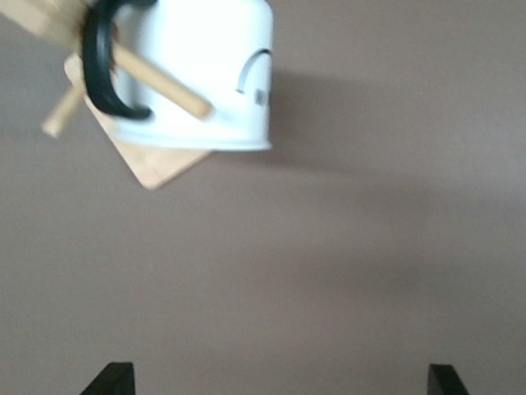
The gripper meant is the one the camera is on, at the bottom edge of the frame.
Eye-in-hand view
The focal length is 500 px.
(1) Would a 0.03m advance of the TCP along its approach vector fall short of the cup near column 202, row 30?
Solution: Yes
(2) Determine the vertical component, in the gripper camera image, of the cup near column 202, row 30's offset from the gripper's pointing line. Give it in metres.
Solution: up: 0.138
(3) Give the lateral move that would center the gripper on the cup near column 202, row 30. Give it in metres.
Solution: left: 0.043
